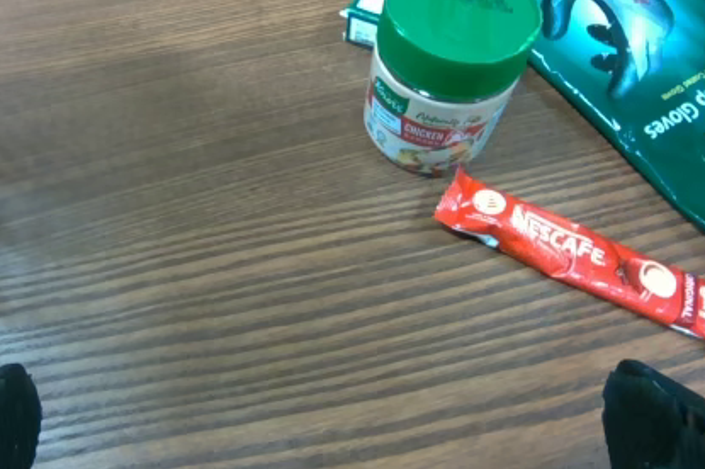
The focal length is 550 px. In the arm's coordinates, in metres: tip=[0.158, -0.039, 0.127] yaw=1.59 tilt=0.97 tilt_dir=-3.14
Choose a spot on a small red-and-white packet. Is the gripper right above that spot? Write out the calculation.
Small red-and-white packet: at (569, 254)
Going straight down, the gripper lands at: (314, 457)
Error right in the image ~ 0.116 m
Error up in the image ~ 0.085 m
Image right, in the arm's axes = (cos(yaw), sin(yaw)) = (cos(1.59), sin(1.59)) = (-0.019, 1.000)
Image up, in the arm's axes = (-sin(yaw), cos(yaw)) = (-1.000, -0.019)
Move = error right * image right + error up * image up = 0.116 * (-0.019, 1.000) + 0.085 * (-1.000, -0.019) = (-0.087, 0.114) m
Target = tip + move = (0.158, -0.039) + (-0.087, 0.114) = (0.071, 0.075) m
Length of the move = sqrt((-0.087)**2 + 0.114**2) = 0.143 m
Lined up (within 0.02 m)? 0.143 >= 0.02, so no
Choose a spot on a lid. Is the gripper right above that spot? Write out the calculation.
Lid: at (461, 21)
Going straight down, the gripper lands at: (314, 457)
Error right in the image ~ 0.057 m
Error up in the image ~ 0.155 m
Image right, in the arm's axes = (cos(yaw), sin(yaw)) = (cos(1.59), sin(1.59)) = (-0.019, 1.000)
Image up, in the arm's axes = (-sin(yaw), cos(yaw)) = (-1.000, -0.019)
Move = error right * image right + error up * image up = 0.057 * (-0.019, 1.000) + 0.155 * (-1.000, -0.019) = (-0.156, 0.054) m
Target = tip + move = (0.158, -0.039) + (-0.156, 0.054) = (0.002, 0.015) m
Length of the move = sqrt((-0.156)**2 + 0.054**2) = 0.165 m
Lined up (within 0.02 m)? 0.165 >= 0.02, so no
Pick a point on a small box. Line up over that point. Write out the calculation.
Small box: at (362, 12)
Going straight down, the gripper lands at: (314, 457)
Error right in the image ~ 0.023 m
Error up in the image ~ 0.224 m
Image right, in the arm's axes = (cos(yaw), sin(yaw)) = (cos(1.59), sin(1.59)) = (-0.019, 1.000)
Image up, in the arm's axes = (-sin(yaw), cos(yaw)) = (-1.000, -0.019)
Move = error right * image right + error up * image up = 0.023 * (-0.019, 1.000) + 0.224 * (-1.000, -0.019) = (-0.224, 0.019) m
Target = tip + move = (0.158, -0.039) + (-0.224, 0.019) = (-0.066, -0.020) m
Length of the move = sqrt((-0.224)**2 + 0.019**2) = 0.225 m
Lined up already (within 0.02 m)? 0.225 >= 0.02, so no
